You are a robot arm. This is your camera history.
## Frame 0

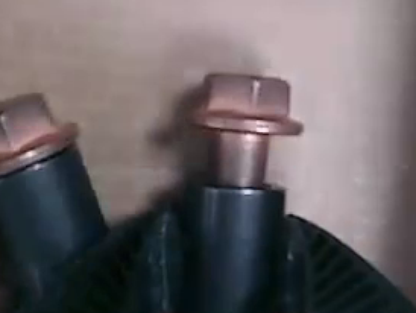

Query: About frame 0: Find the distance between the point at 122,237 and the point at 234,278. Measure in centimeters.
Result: roughly 2.0 centimetres
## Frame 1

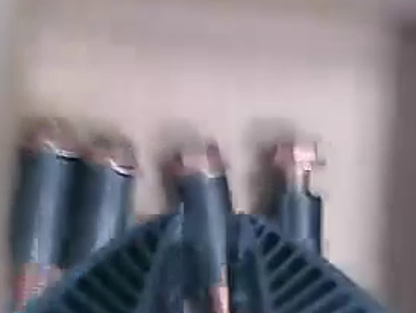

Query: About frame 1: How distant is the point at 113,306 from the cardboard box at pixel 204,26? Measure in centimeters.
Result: 13.4 centimetres or so.
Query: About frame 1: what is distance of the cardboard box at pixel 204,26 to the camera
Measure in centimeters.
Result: It's about 22.3 centimetres away.
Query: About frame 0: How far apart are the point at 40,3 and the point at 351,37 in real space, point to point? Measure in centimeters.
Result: Best guess: 5.6 centimetres.
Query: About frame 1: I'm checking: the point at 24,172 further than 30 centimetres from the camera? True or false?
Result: False.
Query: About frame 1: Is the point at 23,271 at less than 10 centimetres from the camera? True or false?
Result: False.
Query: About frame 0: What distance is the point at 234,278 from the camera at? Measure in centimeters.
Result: 11.9 centimetres or so.
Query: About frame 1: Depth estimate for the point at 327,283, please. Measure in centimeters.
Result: It's about 11.0 centimetres away.
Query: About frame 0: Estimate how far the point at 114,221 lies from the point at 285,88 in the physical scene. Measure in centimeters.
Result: Estimated: 4.4 centimetres.
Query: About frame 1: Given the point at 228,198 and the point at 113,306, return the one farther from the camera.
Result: The point at 228,198 is the farther one.
